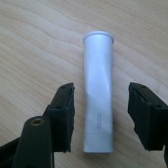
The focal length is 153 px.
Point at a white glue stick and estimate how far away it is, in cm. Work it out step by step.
Pixel: (98, 94)
Edge pixels: (98, 31), (98, 152)
Apparent size = 152 − 31 = 121 px
True size ≈ 8.9 cm
Distance from the camera = focal length × true size / apparent size = 153 × 8.9 / 121 = 11.3 cm
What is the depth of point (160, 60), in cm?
14.3
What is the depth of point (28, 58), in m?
0.139
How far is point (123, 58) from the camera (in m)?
0.142
